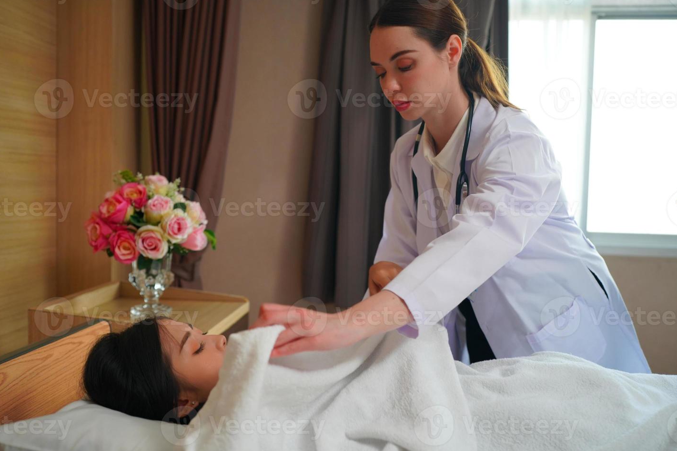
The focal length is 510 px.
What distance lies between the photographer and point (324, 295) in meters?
2.98

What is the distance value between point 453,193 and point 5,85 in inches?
73.5

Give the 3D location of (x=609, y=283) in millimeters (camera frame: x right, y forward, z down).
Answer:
(799, 1513, 170)

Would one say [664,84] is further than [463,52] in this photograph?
Yes

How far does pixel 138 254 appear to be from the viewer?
2066 millimetres

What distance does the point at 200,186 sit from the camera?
285 cm

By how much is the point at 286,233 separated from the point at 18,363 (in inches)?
78.8

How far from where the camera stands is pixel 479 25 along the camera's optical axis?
2676 mm

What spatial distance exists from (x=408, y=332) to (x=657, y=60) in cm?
284

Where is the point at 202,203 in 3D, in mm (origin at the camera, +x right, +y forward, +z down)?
(-757, 2857, -122)

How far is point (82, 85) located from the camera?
247 centimetres

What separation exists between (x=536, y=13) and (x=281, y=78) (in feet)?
4.92

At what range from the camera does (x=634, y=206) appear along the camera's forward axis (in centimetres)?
310

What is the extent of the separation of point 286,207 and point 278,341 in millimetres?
2191

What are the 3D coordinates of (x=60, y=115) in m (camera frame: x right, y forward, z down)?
(-1.33, 2.46, -0.53)

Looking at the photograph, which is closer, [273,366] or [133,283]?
[273,366]

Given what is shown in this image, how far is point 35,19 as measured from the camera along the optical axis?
2285 millimetres

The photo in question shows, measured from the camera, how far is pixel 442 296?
1.08 m

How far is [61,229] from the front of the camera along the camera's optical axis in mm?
2510

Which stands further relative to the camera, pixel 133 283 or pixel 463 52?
pixel 133 283

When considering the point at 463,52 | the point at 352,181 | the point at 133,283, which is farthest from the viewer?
the point at 352,181

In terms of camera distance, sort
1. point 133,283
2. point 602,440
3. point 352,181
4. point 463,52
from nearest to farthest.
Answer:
point 602,440 → point 463,52 → point 133,283 → point 352,181

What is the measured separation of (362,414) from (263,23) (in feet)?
8.46
